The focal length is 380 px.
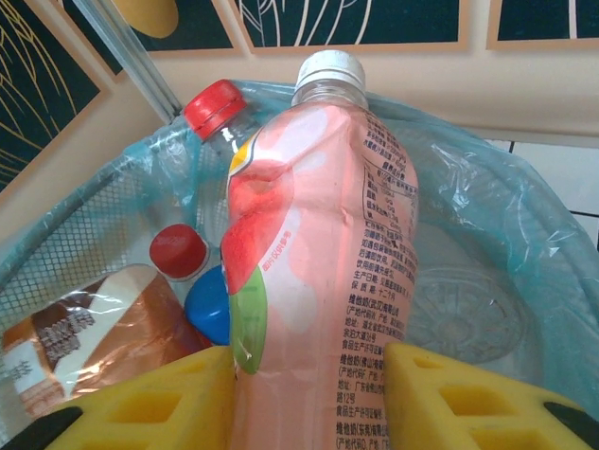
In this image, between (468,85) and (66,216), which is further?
(468,85)

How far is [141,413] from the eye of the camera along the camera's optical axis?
0.230ft

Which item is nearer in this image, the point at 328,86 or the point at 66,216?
the point at 328,86

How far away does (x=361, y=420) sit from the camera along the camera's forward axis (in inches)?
3.40

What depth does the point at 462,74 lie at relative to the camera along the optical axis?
48.1cm

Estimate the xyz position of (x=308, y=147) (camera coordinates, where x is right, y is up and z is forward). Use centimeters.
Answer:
(0.3, 2.3, 11.3)

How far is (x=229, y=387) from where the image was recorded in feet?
0.28

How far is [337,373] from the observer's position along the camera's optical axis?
0.285 feet

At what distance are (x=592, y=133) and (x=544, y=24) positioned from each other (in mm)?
156

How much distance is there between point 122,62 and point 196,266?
0.66m

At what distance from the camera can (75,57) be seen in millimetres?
644

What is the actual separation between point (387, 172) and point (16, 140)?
27.08 inches

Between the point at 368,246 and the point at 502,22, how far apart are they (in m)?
0.44

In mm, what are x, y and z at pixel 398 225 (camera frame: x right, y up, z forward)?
(30, 0, 111)

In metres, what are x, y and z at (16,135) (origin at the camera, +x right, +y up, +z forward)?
(-0.452, 0.142, 0.593)

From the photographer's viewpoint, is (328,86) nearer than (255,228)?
No

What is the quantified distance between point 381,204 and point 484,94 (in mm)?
468

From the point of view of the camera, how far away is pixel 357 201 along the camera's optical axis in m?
0.10

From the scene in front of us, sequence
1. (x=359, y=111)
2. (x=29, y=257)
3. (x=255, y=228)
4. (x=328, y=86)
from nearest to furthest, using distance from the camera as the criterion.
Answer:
(x=255, y=228), (x=359, y=111), (x=328, y=86), (x=29, y=257)

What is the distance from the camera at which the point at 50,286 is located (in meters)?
0.20

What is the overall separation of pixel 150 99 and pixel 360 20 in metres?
0.49

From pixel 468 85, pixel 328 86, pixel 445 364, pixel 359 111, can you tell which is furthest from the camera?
pixel 468 85

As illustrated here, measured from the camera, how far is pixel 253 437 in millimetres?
83
